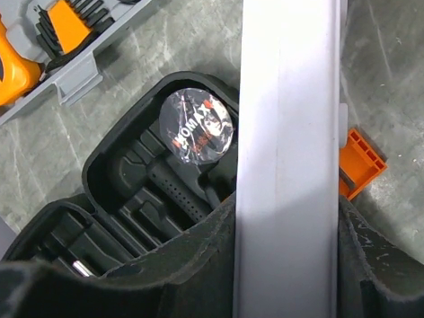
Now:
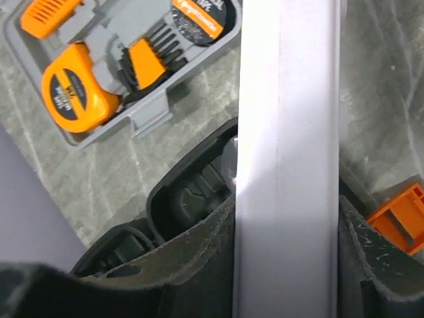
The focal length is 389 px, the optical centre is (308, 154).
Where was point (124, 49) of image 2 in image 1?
[41, 12]
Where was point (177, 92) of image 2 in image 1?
[106, 57]
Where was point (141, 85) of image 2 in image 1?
[65, 50]
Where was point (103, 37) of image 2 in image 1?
out of view
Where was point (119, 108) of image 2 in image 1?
[42, 76]
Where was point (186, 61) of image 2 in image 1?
[112, 21]
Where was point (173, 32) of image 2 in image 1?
out of view
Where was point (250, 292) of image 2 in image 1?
moved
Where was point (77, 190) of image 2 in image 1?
[1, 174]
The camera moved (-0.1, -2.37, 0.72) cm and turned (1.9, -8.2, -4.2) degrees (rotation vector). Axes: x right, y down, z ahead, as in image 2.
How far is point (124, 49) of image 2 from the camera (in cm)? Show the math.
Match in image 1: (41, 12)
Lens distortion: too large to triangulate
Estimated depth ≈ 28.6 cm
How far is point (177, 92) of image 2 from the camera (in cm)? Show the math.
Match in image 1: (106, 57)
Lens distortion: small
Corrected for the turn = (106, 57) rotated by (-1.9, 8.2, 4.2) degrees = (180, 64)
Parallax in y = 64 − 92 = -28 px
Pixels from centre = 64 − 154 = -90 px
Depth = (focal length × move down − pixels from centre × move ahead) / parallax = (389 × (-2.37) − (-90) × 0.72) / (-28) = (-921.93 − (-64.8)) / (-28) = -857.13 / (-28) = 30.6 cm
